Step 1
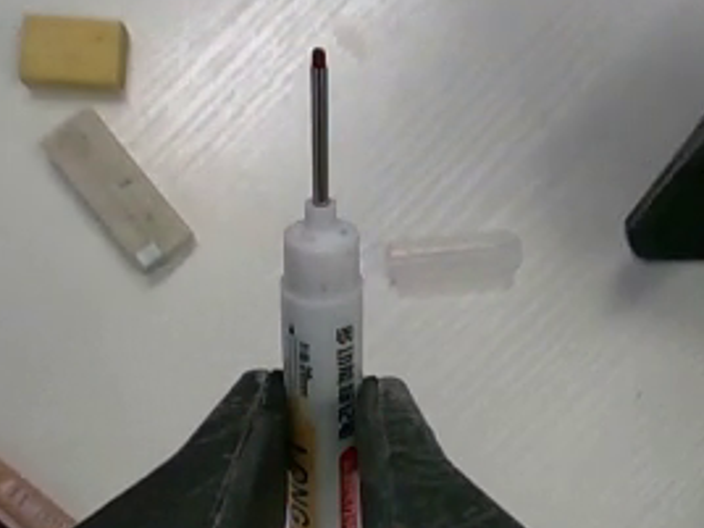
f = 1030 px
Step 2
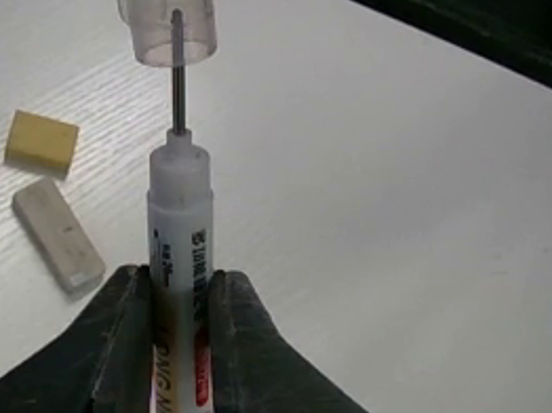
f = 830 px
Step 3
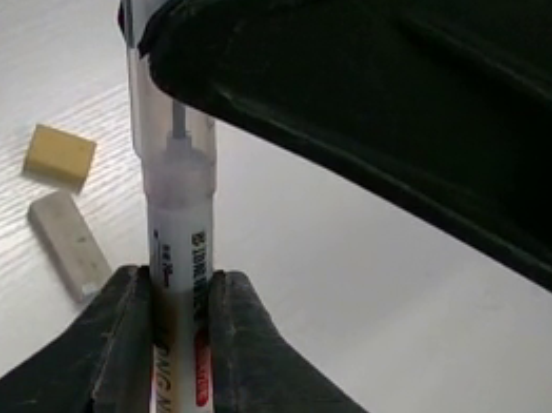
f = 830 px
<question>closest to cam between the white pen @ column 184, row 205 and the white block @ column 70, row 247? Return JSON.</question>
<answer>{"result": "white pen"}</answer>
